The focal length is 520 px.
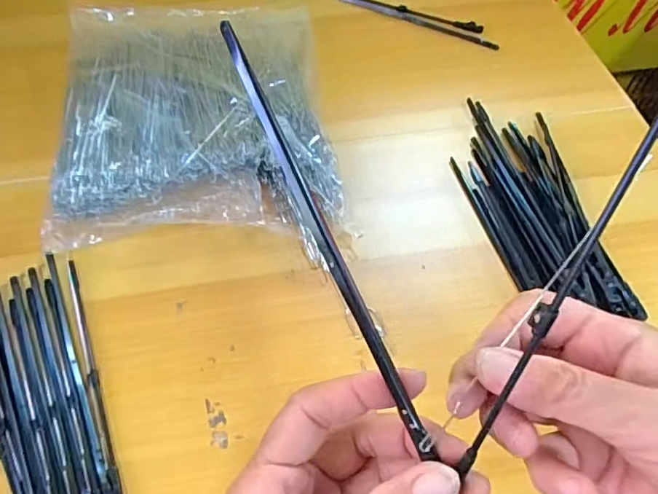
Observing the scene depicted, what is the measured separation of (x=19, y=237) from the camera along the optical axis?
1.213ft

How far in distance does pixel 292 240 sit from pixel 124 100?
0.177 m

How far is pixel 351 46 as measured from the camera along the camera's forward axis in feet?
1.773

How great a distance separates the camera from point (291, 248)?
0.376 m

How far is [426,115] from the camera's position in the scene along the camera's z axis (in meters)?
0.571

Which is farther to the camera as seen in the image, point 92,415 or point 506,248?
point 506,248

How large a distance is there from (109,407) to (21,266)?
0.127 metres

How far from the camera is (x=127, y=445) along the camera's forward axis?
0.300 meters

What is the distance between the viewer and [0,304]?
34.6cm

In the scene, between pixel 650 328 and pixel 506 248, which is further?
pixel 506 248

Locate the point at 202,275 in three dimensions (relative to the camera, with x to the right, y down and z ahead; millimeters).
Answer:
(-88, 20, 363)

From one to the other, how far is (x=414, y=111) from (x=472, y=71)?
0.072 meters

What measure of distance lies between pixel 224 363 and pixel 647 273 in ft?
1.146

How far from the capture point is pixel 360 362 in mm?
332

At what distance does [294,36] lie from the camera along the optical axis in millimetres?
507

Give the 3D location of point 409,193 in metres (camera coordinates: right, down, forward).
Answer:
(0.092, -0.061, 0.595)

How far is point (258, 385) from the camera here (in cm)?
32.5

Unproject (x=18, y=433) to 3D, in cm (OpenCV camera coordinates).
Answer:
(-17.9, 10.7, 29.9)

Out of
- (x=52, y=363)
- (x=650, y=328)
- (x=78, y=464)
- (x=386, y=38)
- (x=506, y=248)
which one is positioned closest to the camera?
(x=650, y=328)

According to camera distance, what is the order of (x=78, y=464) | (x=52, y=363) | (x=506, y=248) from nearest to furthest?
(x=78, y=464) < (x=52, y=363) < (x=506, y=248)

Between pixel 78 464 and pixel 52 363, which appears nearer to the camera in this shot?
pixel 78 464

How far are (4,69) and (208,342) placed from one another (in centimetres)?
34.0

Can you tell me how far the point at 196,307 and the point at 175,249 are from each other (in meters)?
0.050
